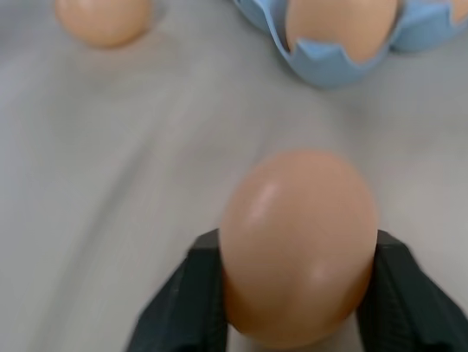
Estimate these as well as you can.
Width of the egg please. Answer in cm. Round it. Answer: Something like 3 cm.
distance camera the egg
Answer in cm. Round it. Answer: Depth: 7 cm.
